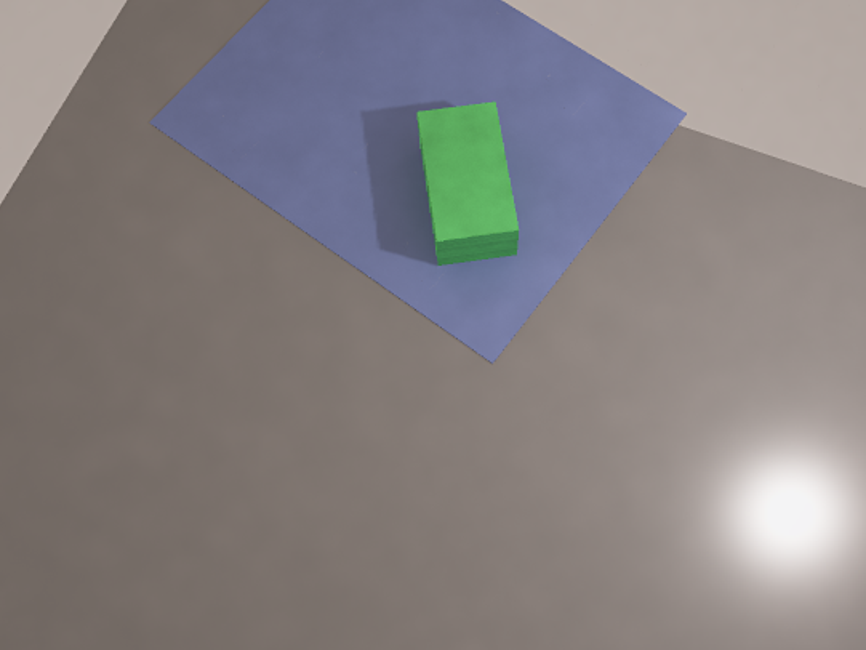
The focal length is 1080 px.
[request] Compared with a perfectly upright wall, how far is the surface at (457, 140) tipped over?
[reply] 90 deg
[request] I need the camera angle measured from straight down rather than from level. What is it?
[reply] 21 deg
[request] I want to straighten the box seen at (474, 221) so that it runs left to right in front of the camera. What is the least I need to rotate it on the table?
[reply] 82 deg
